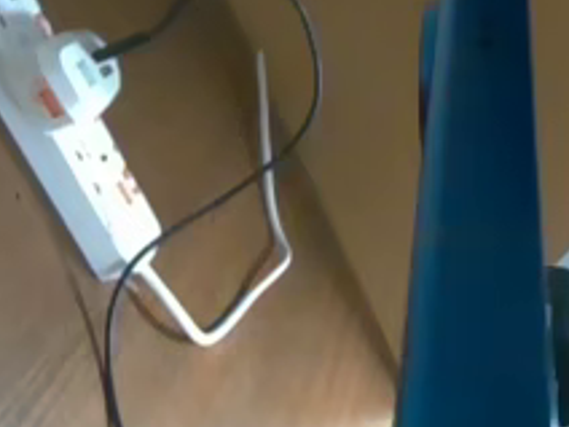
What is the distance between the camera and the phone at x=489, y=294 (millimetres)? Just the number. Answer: 81
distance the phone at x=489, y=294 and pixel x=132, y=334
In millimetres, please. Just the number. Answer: 544
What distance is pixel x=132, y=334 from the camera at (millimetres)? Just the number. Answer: 608
